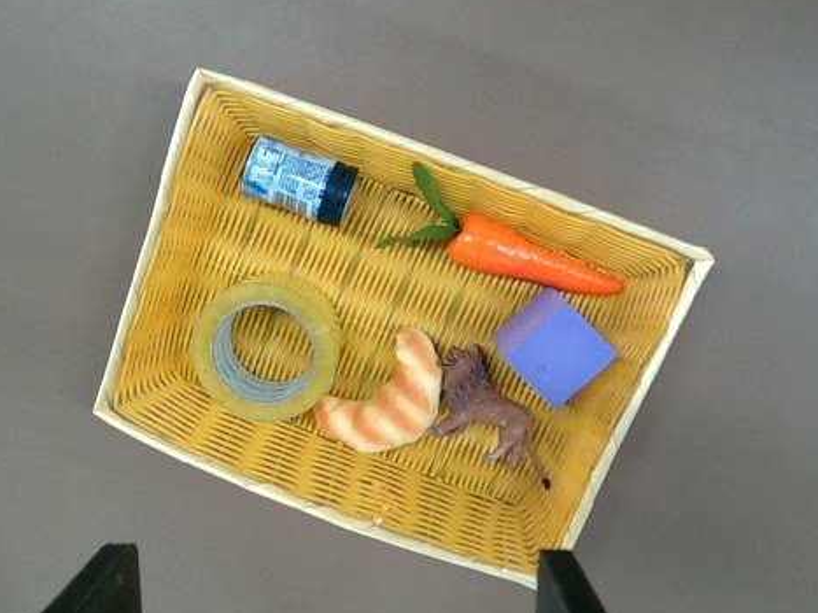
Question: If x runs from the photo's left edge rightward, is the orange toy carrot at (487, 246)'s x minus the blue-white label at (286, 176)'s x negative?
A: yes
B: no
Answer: B

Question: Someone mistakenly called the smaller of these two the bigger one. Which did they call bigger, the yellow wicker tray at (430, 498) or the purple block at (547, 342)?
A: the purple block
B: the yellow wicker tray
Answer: A

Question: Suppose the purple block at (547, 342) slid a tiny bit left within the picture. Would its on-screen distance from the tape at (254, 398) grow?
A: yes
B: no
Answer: B

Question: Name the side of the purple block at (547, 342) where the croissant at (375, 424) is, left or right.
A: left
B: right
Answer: A

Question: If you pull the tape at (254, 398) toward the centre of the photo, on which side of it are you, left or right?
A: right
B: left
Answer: A

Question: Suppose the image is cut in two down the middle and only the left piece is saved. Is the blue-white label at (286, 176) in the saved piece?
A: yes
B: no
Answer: A

